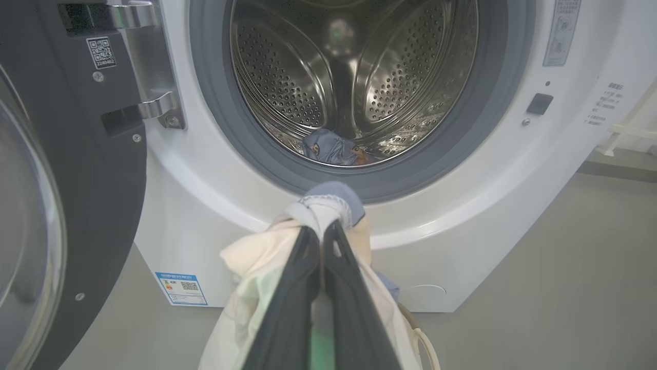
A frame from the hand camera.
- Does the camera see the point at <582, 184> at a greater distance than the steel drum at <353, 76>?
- Yes
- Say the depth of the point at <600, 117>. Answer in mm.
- 279 mm
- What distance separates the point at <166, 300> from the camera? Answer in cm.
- 50.1 cm
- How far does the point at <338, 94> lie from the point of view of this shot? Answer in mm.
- 568 mm
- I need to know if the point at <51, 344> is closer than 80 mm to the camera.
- No
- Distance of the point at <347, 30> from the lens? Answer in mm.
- 500 mm
